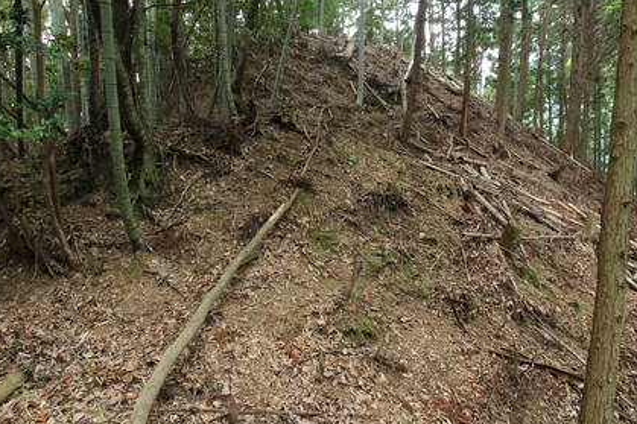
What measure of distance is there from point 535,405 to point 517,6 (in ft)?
41.3

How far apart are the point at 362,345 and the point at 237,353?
1.49 m

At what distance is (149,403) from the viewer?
3643mm

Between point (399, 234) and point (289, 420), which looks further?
point (399, 234)

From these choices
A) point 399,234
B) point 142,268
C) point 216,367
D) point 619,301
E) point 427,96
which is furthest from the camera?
point 427,96

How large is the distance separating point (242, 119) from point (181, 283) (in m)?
4.61

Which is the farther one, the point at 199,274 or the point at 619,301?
the point at 199,274

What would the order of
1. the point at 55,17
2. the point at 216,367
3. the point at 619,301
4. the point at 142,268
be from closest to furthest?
1. the point at 619,301
2. the point at 216,367
3. the point at 142,268
4. the point at 55,17

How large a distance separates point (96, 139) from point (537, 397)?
24.4 ft

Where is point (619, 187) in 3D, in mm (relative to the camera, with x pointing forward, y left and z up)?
(3491, -2420, 196)

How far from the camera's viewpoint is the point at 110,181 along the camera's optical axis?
278 inches

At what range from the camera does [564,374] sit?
5273 millimetres

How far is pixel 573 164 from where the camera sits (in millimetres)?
14645

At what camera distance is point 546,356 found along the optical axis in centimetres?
562

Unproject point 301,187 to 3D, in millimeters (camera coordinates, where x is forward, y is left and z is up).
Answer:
(7565, 325, 440)

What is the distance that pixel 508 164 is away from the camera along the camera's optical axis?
11603 mm

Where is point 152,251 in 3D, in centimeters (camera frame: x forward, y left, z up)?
(590, 240, -57)

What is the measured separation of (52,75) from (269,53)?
6078mm

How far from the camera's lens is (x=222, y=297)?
5290mm

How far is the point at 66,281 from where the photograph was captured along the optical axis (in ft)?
17.4

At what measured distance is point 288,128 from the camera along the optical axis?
9.53 meters

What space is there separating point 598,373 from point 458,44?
17.3 metres

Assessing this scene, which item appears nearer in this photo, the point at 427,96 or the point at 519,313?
the point at 519,313
